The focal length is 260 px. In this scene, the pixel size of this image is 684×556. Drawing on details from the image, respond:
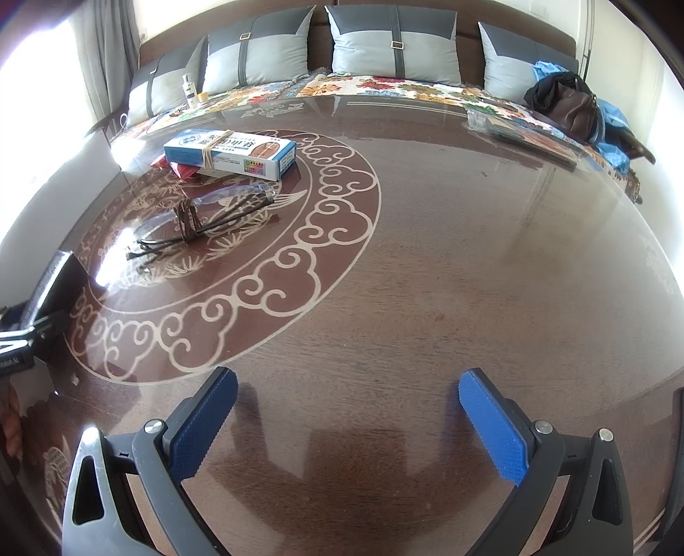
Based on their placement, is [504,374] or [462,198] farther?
[462,198]

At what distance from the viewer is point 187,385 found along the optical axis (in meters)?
0.114

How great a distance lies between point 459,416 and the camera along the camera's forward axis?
0.338 feet

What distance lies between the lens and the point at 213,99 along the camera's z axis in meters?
0.800

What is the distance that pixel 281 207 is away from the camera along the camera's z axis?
0.618ft

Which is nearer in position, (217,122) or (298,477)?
(298,477)

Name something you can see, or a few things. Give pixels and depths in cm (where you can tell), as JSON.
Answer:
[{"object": "brown bag", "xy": [568, 105]}, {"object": "glasses", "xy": [204, 210]}, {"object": "glossy table", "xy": [449, 265], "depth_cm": 15.1}, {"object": "carton", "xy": [230, 154], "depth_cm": 19.3}]

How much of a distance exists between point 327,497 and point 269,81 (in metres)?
1.303

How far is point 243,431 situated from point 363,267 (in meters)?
0.109

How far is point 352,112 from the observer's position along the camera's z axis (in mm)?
318

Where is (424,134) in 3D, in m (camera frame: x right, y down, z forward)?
(0.096, -0.193, 0.267)

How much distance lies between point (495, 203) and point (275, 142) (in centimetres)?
20.1

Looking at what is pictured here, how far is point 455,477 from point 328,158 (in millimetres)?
263

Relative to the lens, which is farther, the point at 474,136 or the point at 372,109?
the point at 372,109

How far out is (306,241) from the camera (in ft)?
0.545

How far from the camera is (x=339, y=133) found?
26.7 centimetres

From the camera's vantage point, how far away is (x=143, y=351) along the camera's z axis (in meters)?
0.124

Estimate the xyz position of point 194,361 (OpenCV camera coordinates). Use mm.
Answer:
(-81, 36, 122)
